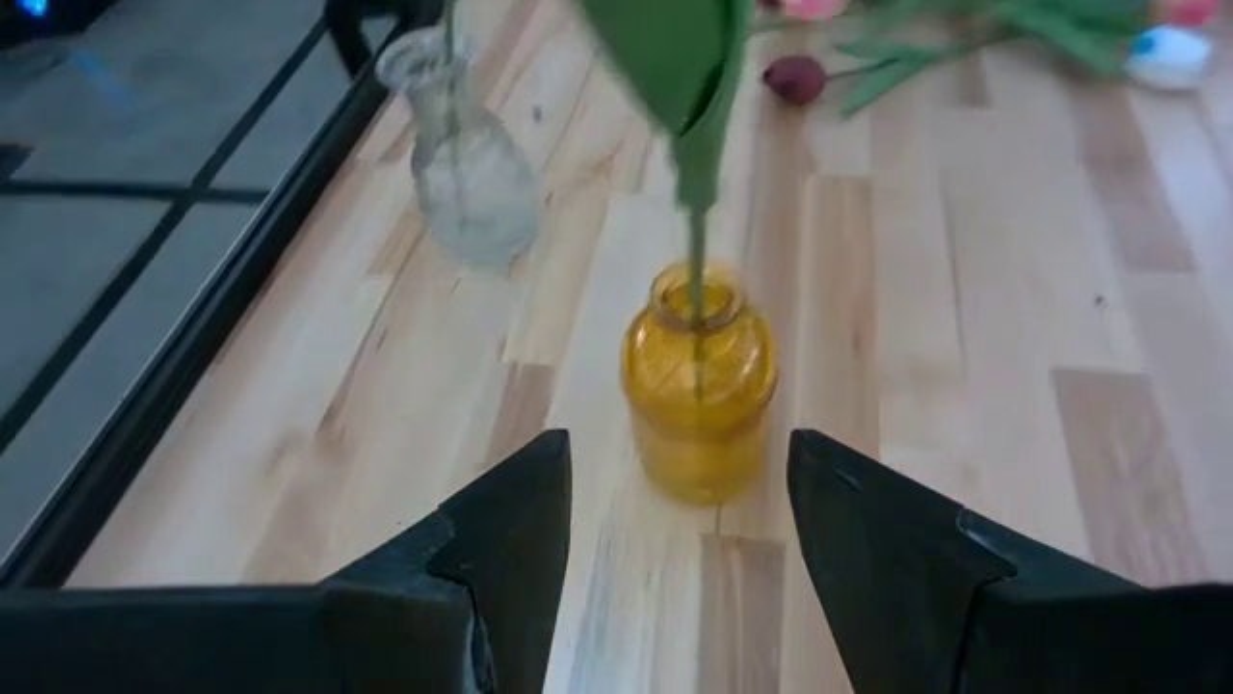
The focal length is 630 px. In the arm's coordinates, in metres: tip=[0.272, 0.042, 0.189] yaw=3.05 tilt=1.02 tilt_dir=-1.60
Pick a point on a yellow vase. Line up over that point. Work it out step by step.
Yellow vase: at (700, 373)
Spot straight below the gripper: (690, 684)
Gap right in the image ≈ 0.010 m
Gap up in the image ≈ 0.086 m
Image right, in the arm's axes = (cos(yaw), sin(yaw)) = (cos(3.05), sin(3.05)) = (-0.996, 0.091)
Image up, in the arm's axes = (-sin(yaw), cos(yaw)) = (-0.091, -0.996)
Move = gap right * image right + gap up * image up = 0.010 * (-0.996, 0.091) + 0.086 * (-0.091, -0.996) = (-0.018, -0.085) m
New position = tip + move = (0.272, 0.042) + (-0.018, -0.085) = (0.254, -0.043) m
Distance to move = sqrt((-0.018)^2 + (-0.085)^2) = 0.087 m
Already lined up (within 0.02 m)? 0.087 >= 0.02, so no
